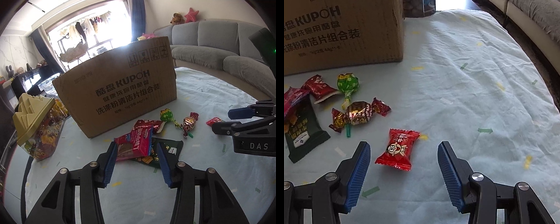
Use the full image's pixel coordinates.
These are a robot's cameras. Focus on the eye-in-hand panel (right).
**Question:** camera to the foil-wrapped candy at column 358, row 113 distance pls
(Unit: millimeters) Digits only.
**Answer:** 145

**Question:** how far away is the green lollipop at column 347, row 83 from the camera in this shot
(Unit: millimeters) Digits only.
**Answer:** 164

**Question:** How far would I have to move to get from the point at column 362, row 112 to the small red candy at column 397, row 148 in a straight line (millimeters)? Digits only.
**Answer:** 51

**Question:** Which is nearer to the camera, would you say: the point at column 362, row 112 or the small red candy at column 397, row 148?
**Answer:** small red candy at column 397, row 148

